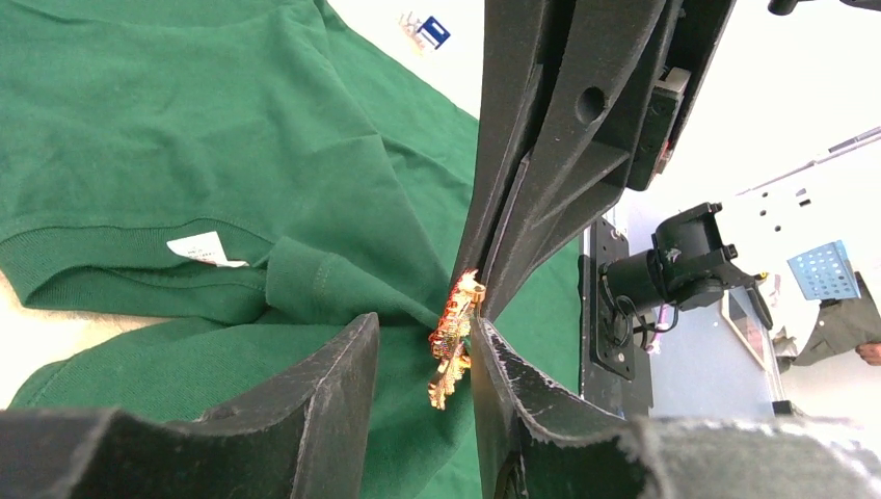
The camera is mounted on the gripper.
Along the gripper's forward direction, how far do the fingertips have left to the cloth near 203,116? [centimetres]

roughly 16.7 centimetres

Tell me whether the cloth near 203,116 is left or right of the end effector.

left

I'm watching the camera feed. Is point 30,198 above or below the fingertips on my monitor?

above

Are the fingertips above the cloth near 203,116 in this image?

no

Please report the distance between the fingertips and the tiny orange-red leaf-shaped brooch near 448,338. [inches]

roughly 0.4 inches

